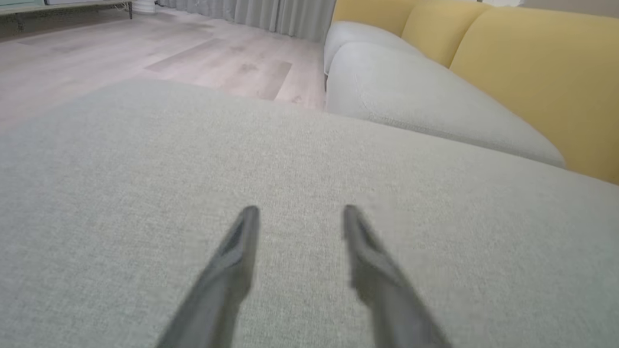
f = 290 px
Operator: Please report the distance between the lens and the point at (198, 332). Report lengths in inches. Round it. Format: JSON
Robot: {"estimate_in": 2}
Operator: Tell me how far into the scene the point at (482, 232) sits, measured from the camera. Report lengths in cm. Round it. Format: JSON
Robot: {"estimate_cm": 27}
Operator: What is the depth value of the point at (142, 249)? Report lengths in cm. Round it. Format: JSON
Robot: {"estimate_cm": 19}
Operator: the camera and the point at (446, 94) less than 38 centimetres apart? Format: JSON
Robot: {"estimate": false}
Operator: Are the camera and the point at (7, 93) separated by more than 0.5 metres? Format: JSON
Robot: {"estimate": true}
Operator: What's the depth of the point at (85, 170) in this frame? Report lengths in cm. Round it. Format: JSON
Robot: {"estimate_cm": 24}
